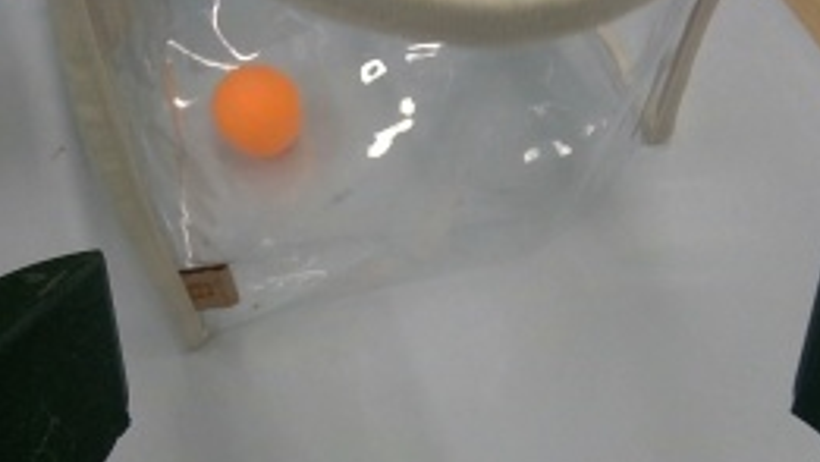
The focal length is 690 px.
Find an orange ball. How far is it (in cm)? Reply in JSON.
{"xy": [256, 95], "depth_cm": 31.5}
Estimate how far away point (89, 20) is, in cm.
14.8
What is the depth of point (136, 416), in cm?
28.3
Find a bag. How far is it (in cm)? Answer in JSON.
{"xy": [472, 45], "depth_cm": 10.2}
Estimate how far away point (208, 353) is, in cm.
29.2
